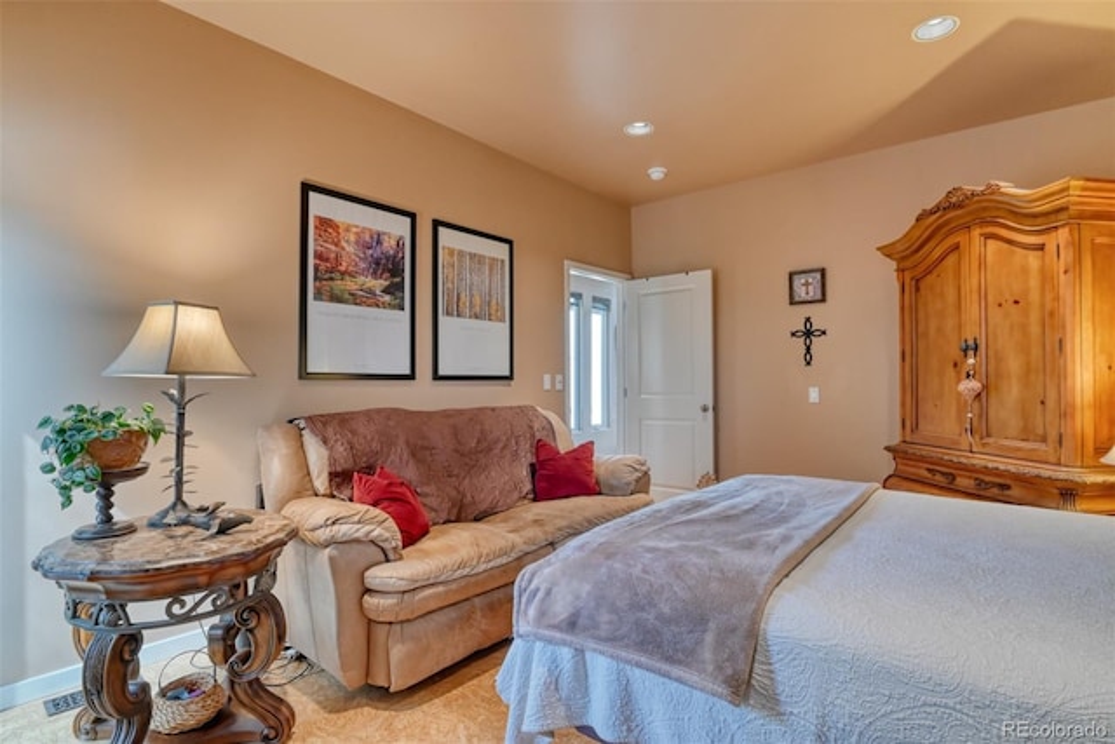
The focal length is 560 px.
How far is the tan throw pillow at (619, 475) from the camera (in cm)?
328.5
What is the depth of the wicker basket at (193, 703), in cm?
171.6
